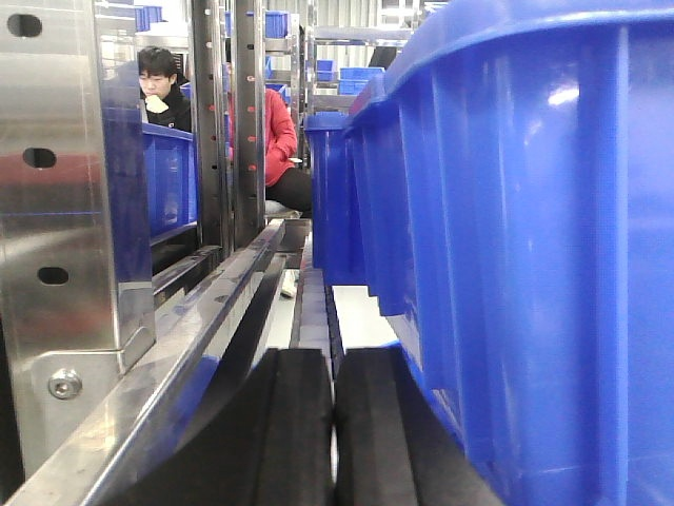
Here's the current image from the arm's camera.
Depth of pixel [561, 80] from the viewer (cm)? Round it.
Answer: 14
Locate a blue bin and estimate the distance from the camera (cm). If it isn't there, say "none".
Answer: [548, 233], 15 cm
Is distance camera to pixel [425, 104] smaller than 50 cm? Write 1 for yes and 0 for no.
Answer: 1
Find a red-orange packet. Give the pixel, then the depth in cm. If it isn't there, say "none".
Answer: none
